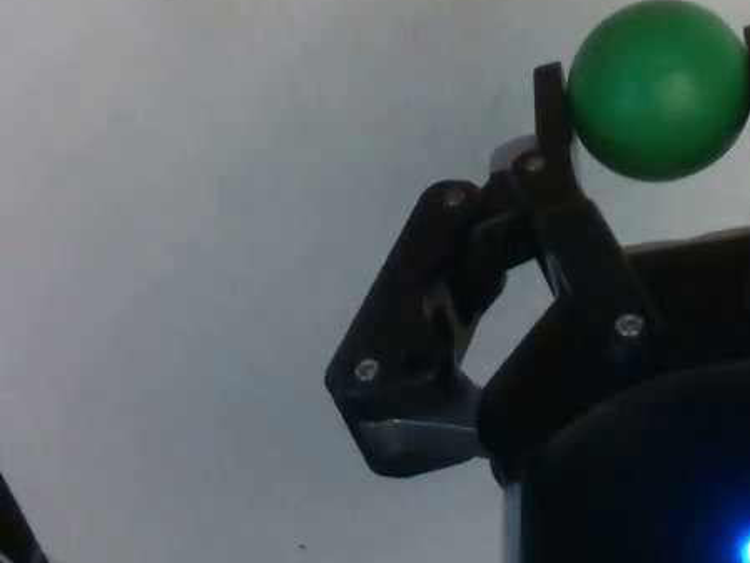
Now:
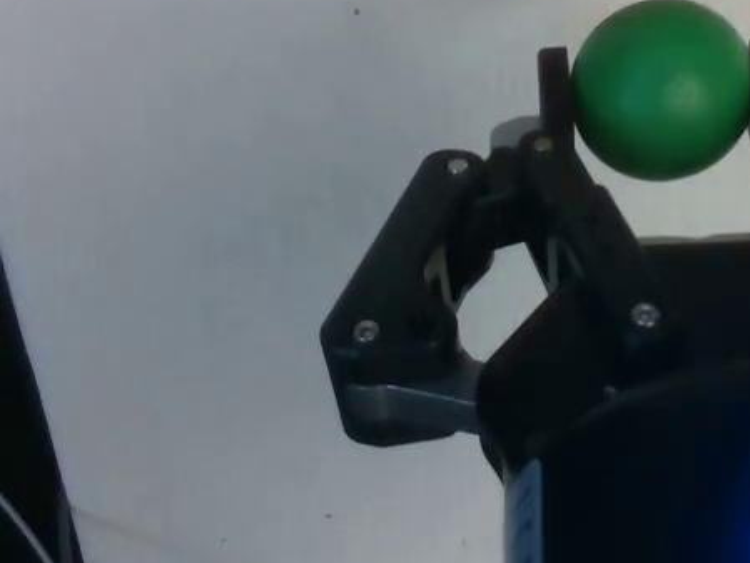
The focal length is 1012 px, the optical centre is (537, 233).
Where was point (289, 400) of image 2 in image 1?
[226, 424]
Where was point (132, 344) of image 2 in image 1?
[58, 384]
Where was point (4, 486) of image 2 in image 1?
out of view
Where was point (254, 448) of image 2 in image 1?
[206, 480]
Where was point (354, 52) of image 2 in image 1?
[185, 38]
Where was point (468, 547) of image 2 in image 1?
out of view
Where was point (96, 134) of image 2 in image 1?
out of view
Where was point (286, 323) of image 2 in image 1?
[200, 342]
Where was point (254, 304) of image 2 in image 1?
[163, 326]
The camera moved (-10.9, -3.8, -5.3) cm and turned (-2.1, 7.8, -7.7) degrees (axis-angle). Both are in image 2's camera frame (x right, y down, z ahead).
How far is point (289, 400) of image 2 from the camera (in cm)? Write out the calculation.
Match in image 1: (226, 424)
Lens distortion: small
Corrected for the turn = (226, 424) rotated by (2.1, -7.8, 7.7) degrees = (48, 340)
Shift in x = 48 − 289 = -241 px
Pixels from centre = 48 − 537 = -489 px
Depth = (focal length × move right − pixels from centre × move ahead) / shift = (1012 × (-10.9) − (-489) × (-5.3)) / (-241) = (-11030.8 − 2591.7) / (-241) = -13622.5 / (-241) = 56.5 cm
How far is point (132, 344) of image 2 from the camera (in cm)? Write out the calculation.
Match in image 1: (58, 384)
Lens distortion: small
Corrected for the turn = (58, 384) rotated by (2.1, -7.8, 7.7) degrees = (-136, 277)
Shift in x = -136 − 132 = -268 px
Pixels from centre = -136 − 537 = -673 px
Depth = (focal length × move right − pixels from centre × move ahead) / shift = (1012 × (-10.9) − (-673) × (-5.3)) / (-268) = (-11030.8 − 3566.9) / (-268) = -14597.7 / (-268) = 54.5 cm
